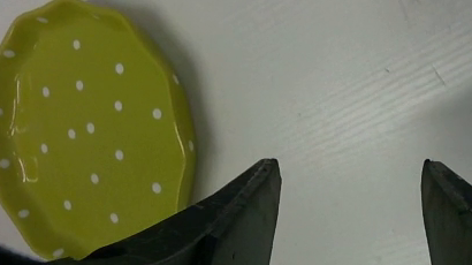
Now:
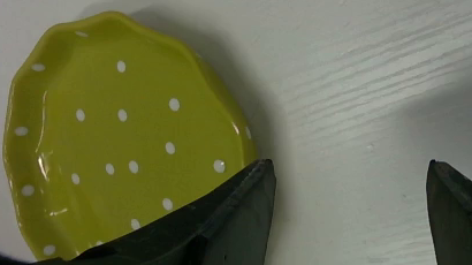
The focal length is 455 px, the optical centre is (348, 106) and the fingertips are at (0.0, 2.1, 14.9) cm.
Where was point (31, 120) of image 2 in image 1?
[4, 102]
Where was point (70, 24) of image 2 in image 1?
[37, 10]
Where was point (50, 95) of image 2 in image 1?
[20, 79]
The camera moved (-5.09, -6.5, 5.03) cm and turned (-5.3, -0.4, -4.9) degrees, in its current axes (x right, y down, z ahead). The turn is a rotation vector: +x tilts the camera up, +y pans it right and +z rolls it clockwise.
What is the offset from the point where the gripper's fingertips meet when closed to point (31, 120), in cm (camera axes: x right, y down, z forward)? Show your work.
In image 1: (4, 102)
Lens distortion: small
Without the rotation = (4, 102) rotated by (5.3, 0.4, 4.9) degrees = (10, 31)
Disparity in y = 31 - 120 = -89 px
Pixels from centre = 31 - 106 = -75 px
Depth = (focal length * move down - pixels from centre * move ahead) / disparity = (455 * (-6.5) - (-75) * 5.03) / (-89) = (-2957.5 - (-377.25)) / (-89) = -2580.25 / (-89) = 29.0 cm
Right of the camera ~ -20.5 cm
Down from the camera ~ 0.9 cm
From the fingertips = (right, down, depth) - fingertips = (-20.5, 0.9, 29.0) - (0.0, 2.1, 14.9) = (-20.5, -1.2, 14.1) cm
Between the fingers? no
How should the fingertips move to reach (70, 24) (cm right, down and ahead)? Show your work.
In image 1: (37, 10)
Lens distortion: small
Without the rotation = (37, 10) rotated by (5.3, 0.4, 4.9) degrees = (45, -61)
Disparity in y = -61 - 24 = -85 px
Pixels from centre = -61 - 106 = -167 px
Depth = (focal length * move down - pixels from centre * move ahead) / disparity = (455 * (-6.5) - (-167) * 5.03) / (-85) = (-2957.5 - (-840.01)) / (-85) = -2117.49 / (-85) = 24.9 cm
Right of the camera ~ -15.4 cm
Down from the camera ~ -4.5 cm
From the fingertips = (right, down, depth) - fingertips = (-15.4, -4.5, 24.9) - (0.0, 2.1, 14.9) = (-15.4, -6.6, 10.0) cm
Between the fingers? no
